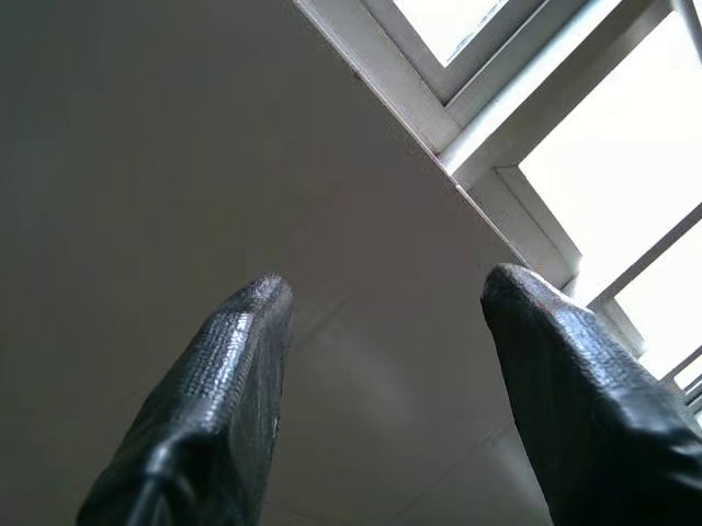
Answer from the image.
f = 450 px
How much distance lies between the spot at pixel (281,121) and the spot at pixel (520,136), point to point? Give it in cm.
The segment joining the spot at pixel (281,121) and the spot at pixel (520,136) has a length of 22.0 centimetres.
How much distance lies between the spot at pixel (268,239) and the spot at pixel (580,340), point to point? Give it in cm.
The segment joining the spot at pixel (268,239) and the spot at pixel (580,340) has a length of 17.3 centimetres.
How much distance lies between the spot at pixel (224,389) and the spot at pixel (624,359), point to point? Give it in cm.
The segment joining the spot at pixel (224,389) and the spot at pixel (624,359) has a length of 5.7 centimetres.
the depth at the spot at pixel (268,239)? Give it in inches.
The z-distance from the camera to the spot at pixel (268,239) is 8.7 inches.
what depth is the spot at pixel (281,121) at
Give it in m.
Looking through the camera, the spot at pixel (281,121) is about 0.199 metres away.
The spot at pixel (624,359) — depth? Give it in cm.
In camera coordinates, the spot at pixel (624,359) has a depth of 6.3 centimetres.
